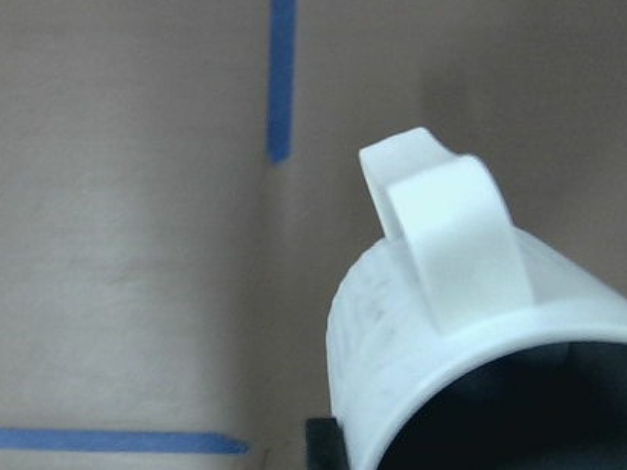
**Give the depth of the spot at pixel (565, 60) relative to the camera.**
28.1 centimetres

**does the spot at pixel (486, 8) exceed 50 centimetres in distance from the camera**
No

**How far from the camera would you say the spot at pixel (317, 376) is?**
30.5 centimetres

